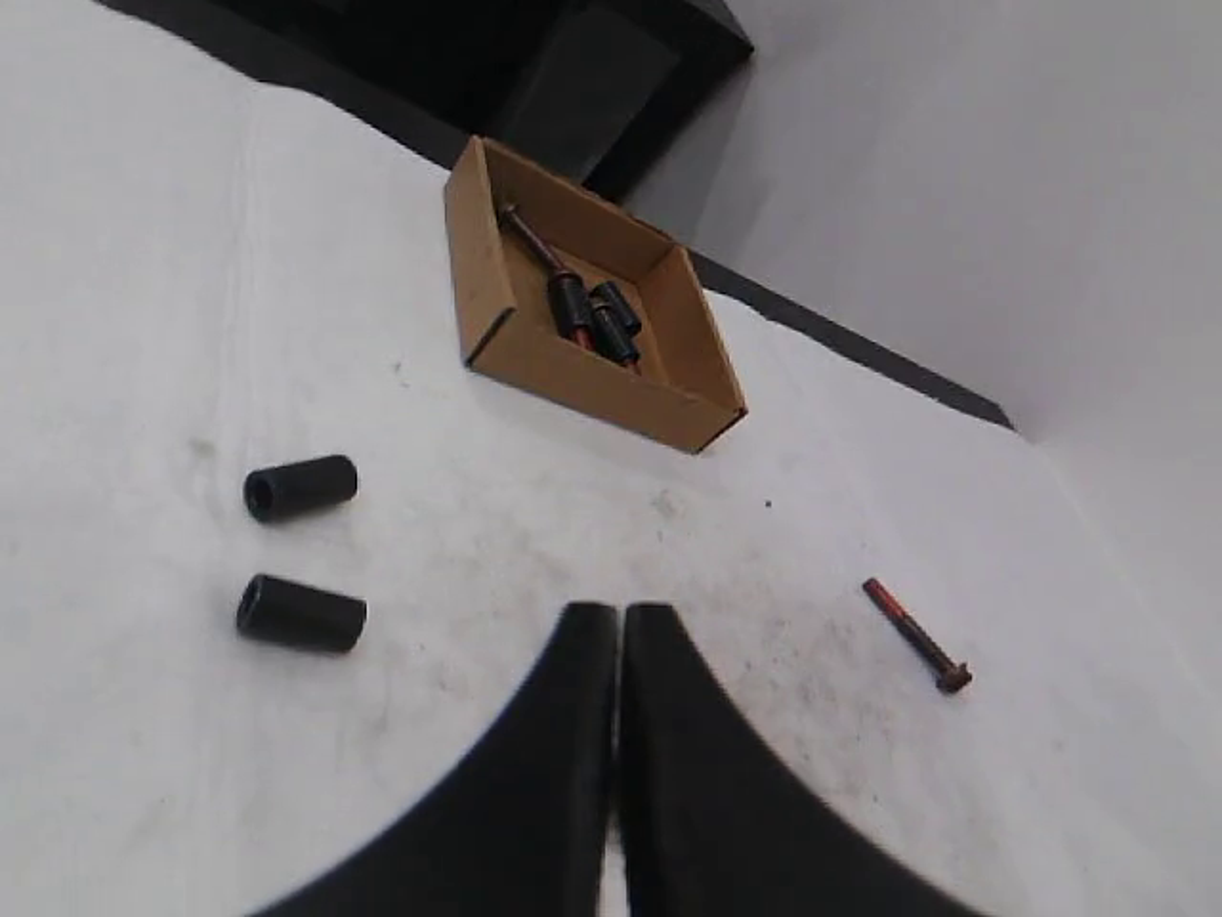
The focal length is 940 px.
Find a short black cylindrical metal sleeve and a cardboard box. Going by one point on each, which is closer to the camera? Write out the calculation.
Short black cylindrical metal sleeve: at (287, 612), depth ≈ 27.3 cm
Cardboard box: at (684, 400), depth ≈ 47.0 cm
Compare the depths: 27.3 < 47.0
Closer to the camera: short black cylindrical metal sleeve
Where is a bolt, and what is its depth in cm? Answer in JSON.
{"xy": [951, 679], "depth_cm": 50.5}
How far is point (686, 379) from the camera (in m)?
0.534
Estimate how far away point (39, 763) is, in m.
0.221
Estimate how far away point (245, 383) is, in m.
0.340
